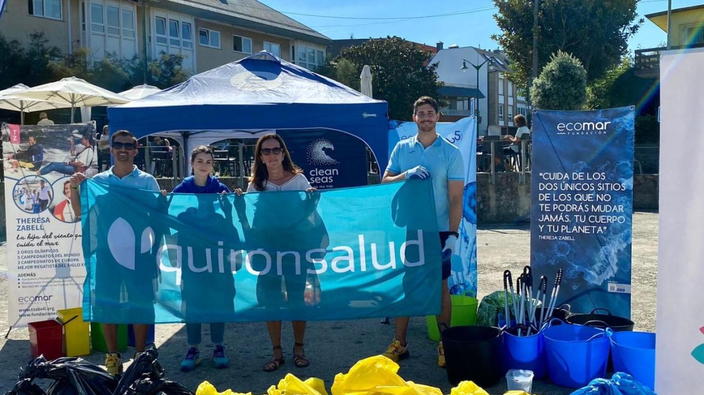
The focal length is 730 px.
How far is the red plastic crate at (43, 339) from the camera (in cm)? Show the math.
Endpoints: (48, 319), (48, 360)
Real span ≈ 34.6 cm
Apparent span = 360 − 319 = 41 px
Depth = focal length × real span ÷ apparent span = 730 × 34.6 ÷ 41 = 616.0 cm
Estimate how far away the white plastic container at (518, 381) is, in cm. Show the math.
Endpoints: (505, 377), (534, 377)
Real span ≈ 19.1 cm
Apparent span = 534 − 505 = 29 px
Depth = focal length × real span ÷ apparent span = 730 × 19.1 ÷ 29 = 480.8 cm
